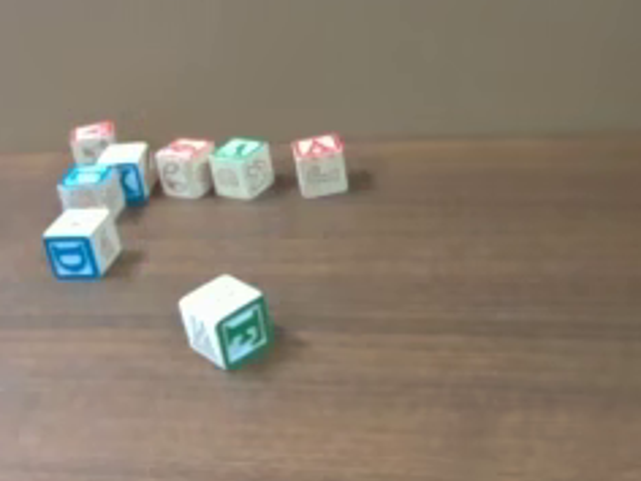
Quick check: width of the green-lettered cube at pixel [226, 316] in cm? The green-lettered cube at pixel [226, 316] is approximately 4.2 cm in width.
What distance is the green-lettered cube at pixel [226, 316] from the camera at in cm? The green-lettered cube at pixel [226, 316] has a depth from the camera of 41.1 cm.
